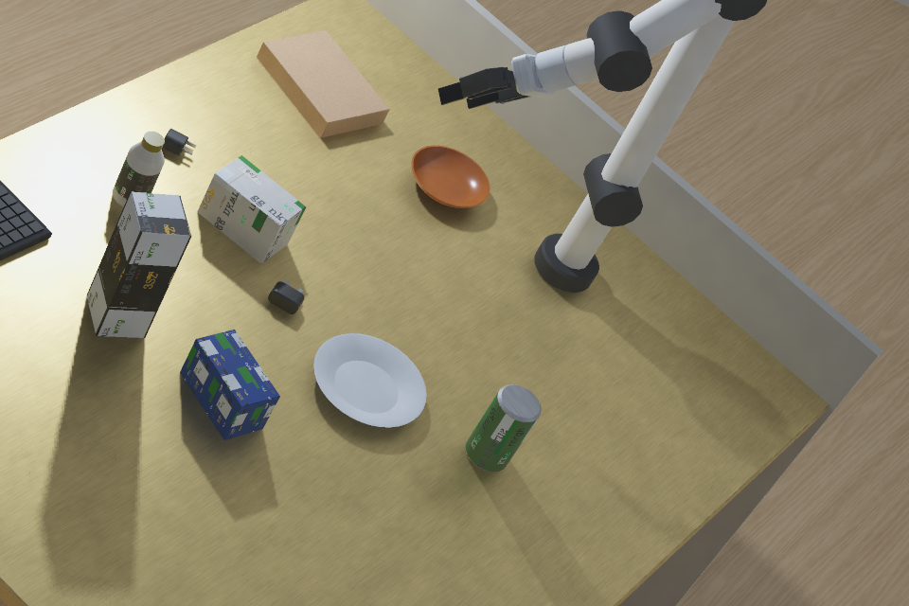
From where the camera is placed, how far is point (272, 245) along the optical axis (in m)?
3.109

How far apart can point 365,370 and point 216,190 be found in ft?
1.118

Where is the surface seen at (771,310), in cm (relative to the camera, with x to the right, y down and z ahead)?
(50.3, 1.1, 342.5)

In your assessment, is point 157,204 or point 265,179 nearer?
point 157,204

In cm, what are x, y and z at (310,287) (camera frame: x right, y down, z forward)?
(-21.0, -2.3, 313.6)

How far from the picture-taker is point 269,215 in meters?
3.079

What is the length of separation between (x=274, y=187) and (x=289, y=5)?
177.4 cm

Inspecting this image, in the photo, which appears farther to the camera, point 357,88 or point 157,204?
point 357,88

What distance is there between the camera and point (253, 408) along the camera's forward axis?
9.343 feet

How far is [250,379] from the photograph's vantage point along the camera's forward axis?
2.864 m

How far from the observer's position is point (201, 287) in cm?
304.7

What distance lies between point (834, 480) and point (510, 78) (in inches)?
70.19

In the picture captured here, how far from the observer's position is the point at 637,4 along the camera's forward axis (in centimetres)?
539.7

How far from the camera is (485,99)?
3107 millimetres

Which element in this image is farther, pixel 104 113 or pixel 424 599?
pixel 104 113

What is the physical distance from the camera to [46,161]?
121.80 inches

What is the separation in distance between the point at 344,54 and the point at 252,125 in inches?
9.47
